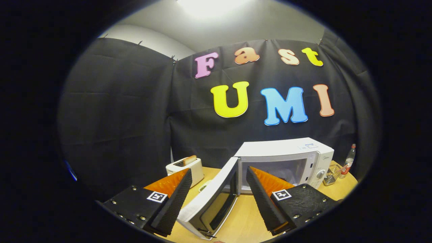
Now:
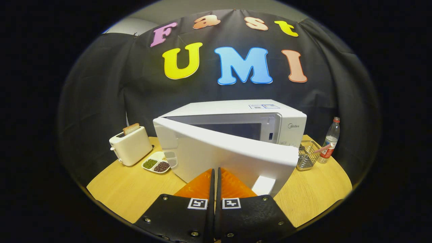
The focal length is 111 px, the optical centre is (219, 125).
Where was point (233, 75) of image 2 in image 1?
[277, 116]
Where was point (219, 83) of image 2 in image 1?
[266, 124]
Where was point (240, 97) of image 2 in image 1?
[283, 135]
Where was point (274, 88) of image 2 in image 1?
[308, 124]
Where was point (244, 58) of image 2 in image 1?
[285, 99]
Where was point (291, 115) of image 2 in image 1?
[325, 151]
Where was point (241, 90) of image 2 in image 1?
[283, 128]
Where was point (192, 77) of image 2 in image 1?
[241, 116]
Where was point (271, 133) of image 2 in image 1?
[312, 163]
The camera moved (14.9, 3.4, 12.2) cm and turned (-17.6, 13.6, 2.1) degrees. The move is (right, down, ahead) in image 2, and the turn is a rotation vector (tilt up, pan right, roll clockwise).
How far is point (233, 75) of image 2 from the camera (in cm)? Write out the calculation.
Same point in image 1: (277, 116)
Lens distortion: too large to triangulate
Depth by eye ≈ 60.6 cm
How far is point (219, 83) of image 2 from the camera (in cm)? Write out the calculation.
Same point in image 1: (266, 124)
Lens distortion: too large to triangulate
Depth by eye ≈ 63.3 cm
